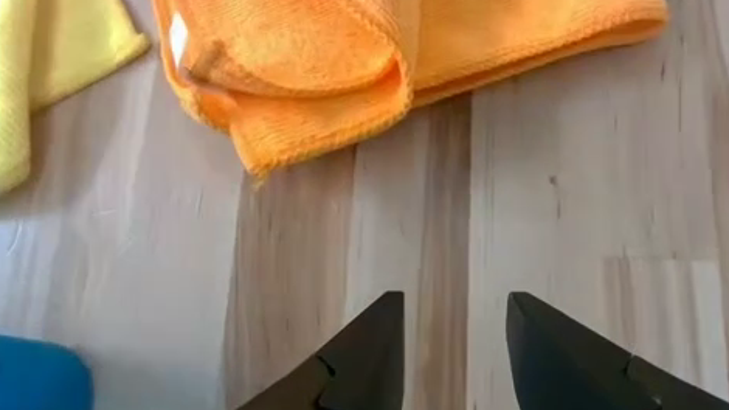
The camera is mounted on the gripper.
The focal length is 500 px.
Query: From this vantage point, how far off is pixel <394, 100> in inches?
Result: 6.7
Query: is pixel <658, 406> more distant from the lens than pixel <410, 117>
Result: no
Query: Along the viewing direction, how far away is pixel <359, 257> in inches?
Result: 7.2
Query: From the camera, how far is pixel <594, 79> in inches?
Result: 7.3
Query: Please report the distance between the lens and pixel <238, 137>. Give it in inches.
Result: 7.1
Query: Estimate the real-world distance between pixel <658, 406> and pixel <359, 257>. Give it in inches.
Result: 5.2
Query: How far is pixel <565, 121> from where the picture was taken in inches?
Result: 7.2
